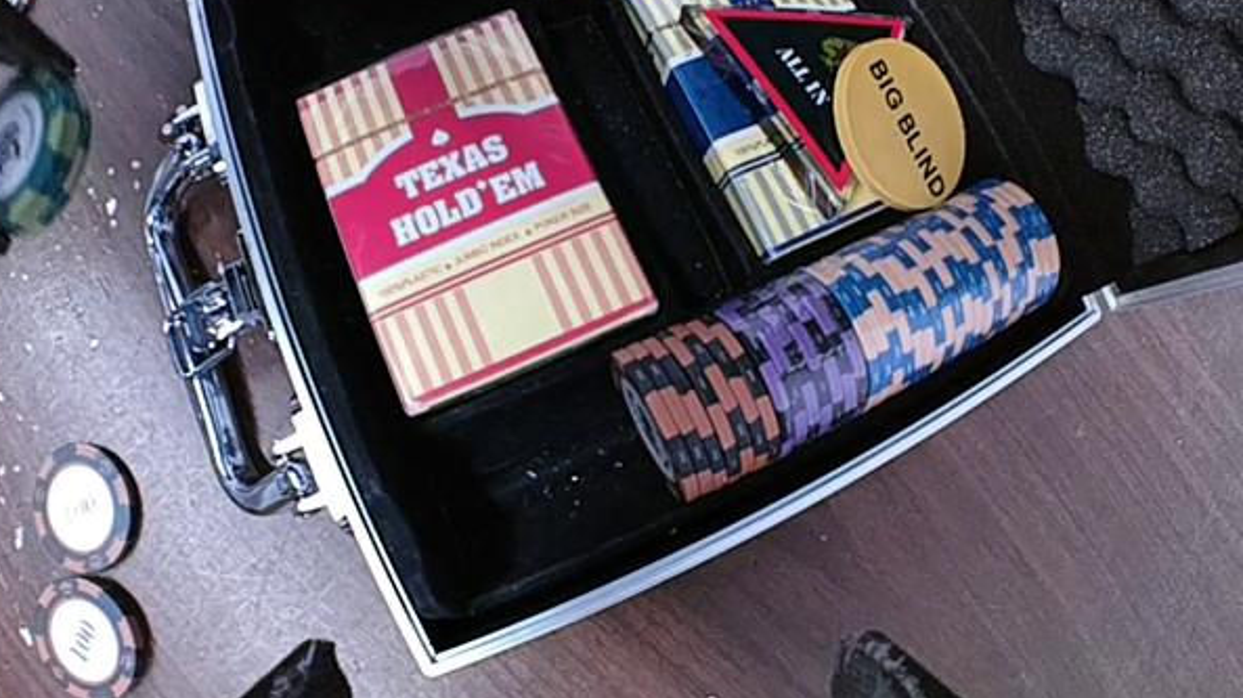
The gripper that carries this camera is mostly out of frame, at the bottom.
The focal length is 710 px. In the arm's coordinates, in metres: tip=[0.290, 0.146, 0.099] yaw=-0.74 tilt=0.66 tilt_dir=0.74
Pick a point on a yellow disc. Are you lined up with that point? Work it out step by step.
Yellow disc: at (896, 107)
Going straight down, the gripper lands at: (575, 608)
Offset right in the picture ≈ 0.085 m
Offset up in the picture ≈ 0.120 m
Picture right, in the arm's axes = (cos(yaw), sin(yaw)) = (cos(-0.74), sin(-0.74)) = (0.738, -0.674)
Picture up, in the arm's axes = (-sin(yaw), cos(yaw)) = (0.674, 0.738)
Move = offset right × picture right + offset up × picture up = 0.085 × (0.738, -0.674) + 0.120 × (0.674, 0.738) = (0.144, 0.031) m
New position = tip + move = (0.290, 0.146) + (0.144, 0.031) = (0.434, 0.177) m
Distance to move = √(0.144² + 0.031²) = 0.147 m
Lined up (within 0.02 m)? 0.147 ≥ 0.02, so no
